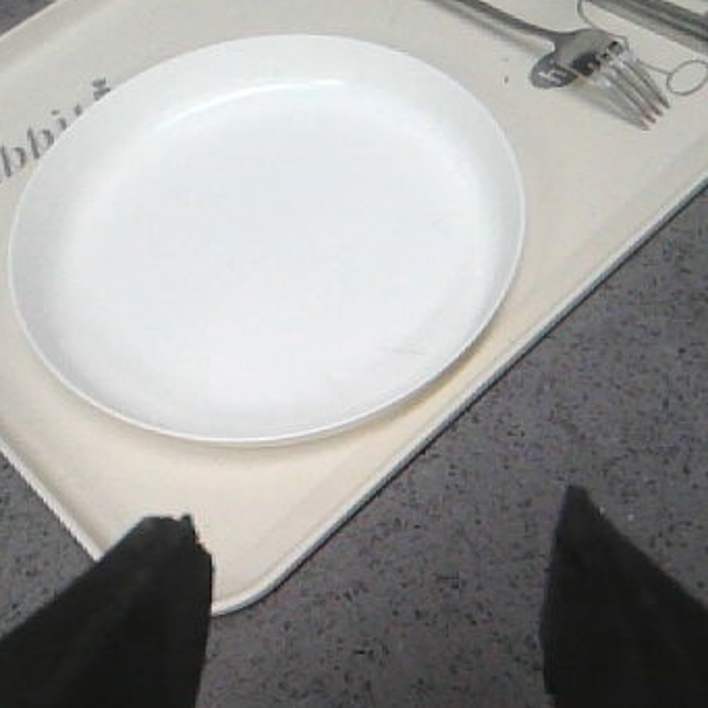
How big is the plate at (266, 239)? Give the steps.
True size ≈ 18.2 cm
Edges: (11, 239), (522, 239)
Size in the image = 522 - 11 = 511 px
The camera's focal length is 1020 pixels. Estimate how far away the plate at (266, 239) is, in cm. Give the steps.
Depth = focal length × true size / size in the image = 1020 × 18.2 / 511 = 36.3 cm
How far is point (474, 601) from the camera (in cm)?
30.2
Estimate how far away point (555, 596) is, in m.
0.121
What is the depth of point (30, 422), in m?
0.346
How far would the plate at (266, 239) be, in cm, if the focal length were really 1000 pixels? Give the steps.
Depth = focal length × true size / size in the image = 1000 × 18.2 / 511 = 35.6 cm
